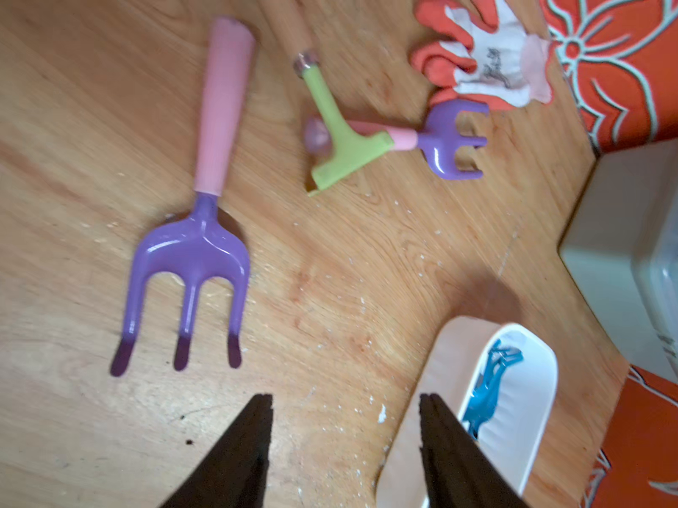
**Is the wooden table at (x=27, y=418) located more distant from the camera compared to the storage box at (x=432, y=365)?**
No

**Depth reading at the spot at pixel (x=390, y=460)? Roughly is fine. Write numbers in words.**
Thirty centimetres

**Which has the larger distance to the camera, the orange-and-white glove at (x=485, y=66) or the spot at pixel (x=178, y=53)?**
The orange-and-white glove at (x=485, y=66)

**How far does the spot at pixel (x=529, y=232) lie from the point of view of this shot? Roughly is fine. Write numbers in words.**
Thirty-nine centimetres

**Range to the spot at pixel (x=546, y=31)? Roughly is fine. Write numbers in words.**
Thirty-seven centimetres

**How far apart, point to point, are the orange-and-white glove at (x=485, y=66) and the spot at pixel (x=178, y=53)? Roughly is fine. Write numbers in words.**
Twenty-nine centimetres

**Is the camera closer to the spot at pixel (x=191, y=24) than to the spot at pixel (x=537, y=247)?**
Yes

**Report the depth value at the spot at pixel (x=119, y=409). Roughly is fine. Write numbers in words.**
Nineteen centimetres

